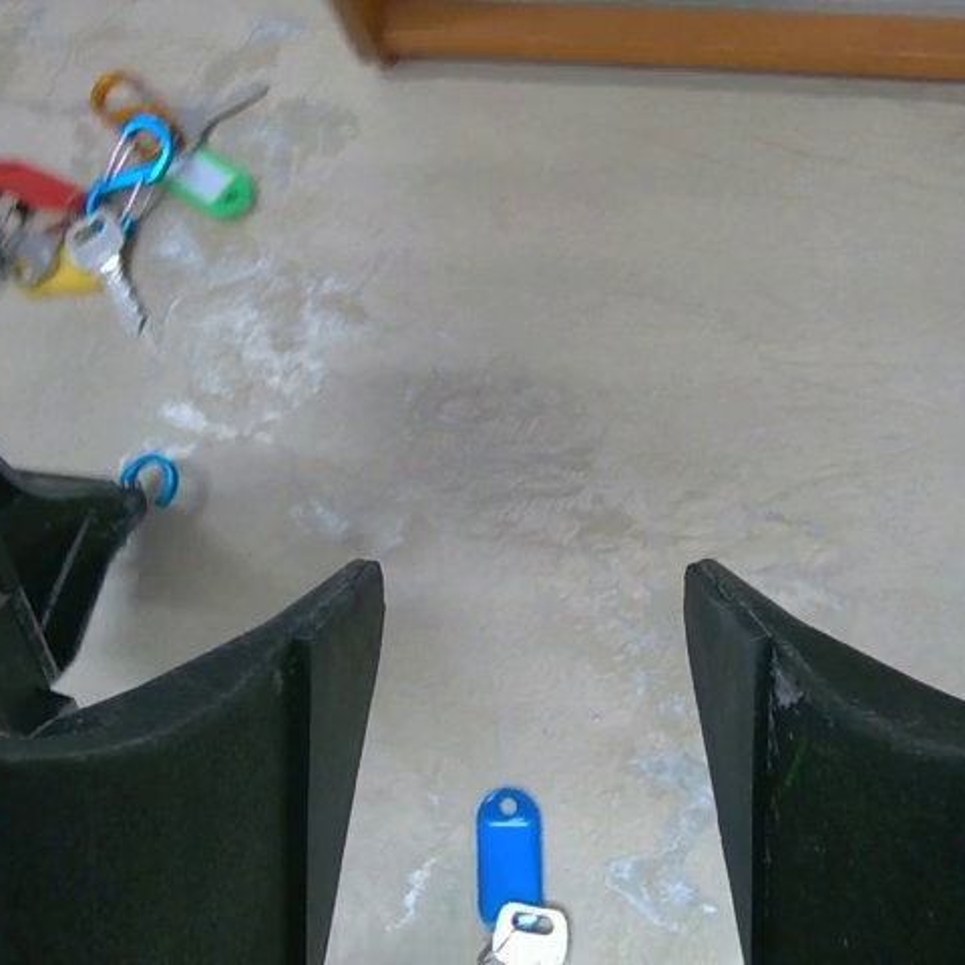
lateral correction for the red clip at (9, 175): Left by 21.9 cm.
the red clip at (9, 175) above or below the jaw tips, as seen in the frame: Above.
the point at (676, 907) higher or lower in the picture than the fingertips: Lower.
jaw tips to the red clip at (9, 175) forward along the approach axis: 22.6 cm.
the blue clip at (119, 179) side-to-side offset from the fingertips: Left by 17.0 cm.
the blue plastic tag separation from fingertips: 15.5 cm.
